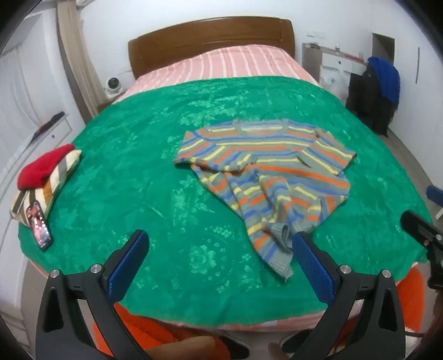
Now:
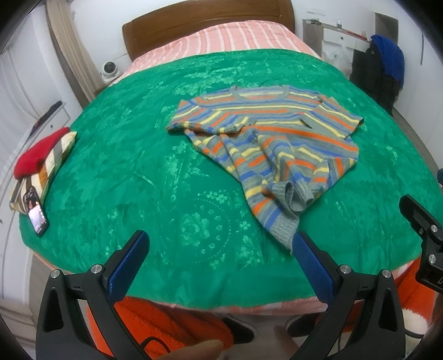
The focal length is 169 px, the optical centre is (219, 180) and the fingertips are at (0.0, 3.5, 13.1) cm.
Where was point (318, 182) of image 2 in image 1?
[310, 220]
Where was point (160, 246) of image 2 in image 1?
[171, 273]
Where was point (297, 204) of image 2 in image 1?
[292, 241]
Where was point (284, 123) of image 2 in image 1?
[283, 161]
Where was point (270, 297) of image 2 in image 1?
[268, 315]
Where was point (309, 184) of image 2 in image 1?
[302, 222]
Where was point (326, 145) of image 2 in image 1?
[319, 183]
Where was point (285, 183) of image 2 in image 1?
[282, 225]
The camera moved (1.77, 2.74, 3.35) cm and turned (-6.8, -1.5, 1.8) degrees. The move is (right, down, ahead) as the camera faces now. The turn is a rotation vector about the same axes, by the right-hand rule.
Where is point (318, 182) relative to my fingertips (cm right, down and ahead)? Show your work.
Match in image 1: (310, 220)
Lens distortion: too large to triangulate
Depth ~ 21.3 cm
Right of the camera ~ 14.2 cm
Down from the camera ~ 0.4 cm
From the fingertips = (right, down, depth) - fingertips = (14.2, 0.4, 21.3) - (0.0, 3.5, 13.1) = (14.2, -3.1, 8.2) cm
Between the fingers? no
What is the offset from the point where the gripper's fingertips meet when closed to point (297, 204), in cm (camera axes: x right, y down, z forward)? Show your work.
Match in image 1: (292, 241)
Lens distortion: too large to triangulate
Depth ~ 17.9 cm
Right of the camera ~ 9.0 cm
Down from the camera ~ 2.8 cm
From the fingertips = (right, down, depth) - fingertips = (9.0, 2.8, 17.9) - (0.0, 3.5, 13.1) = (9.0, -0.7, 4.8) cm
Between the fingers? no
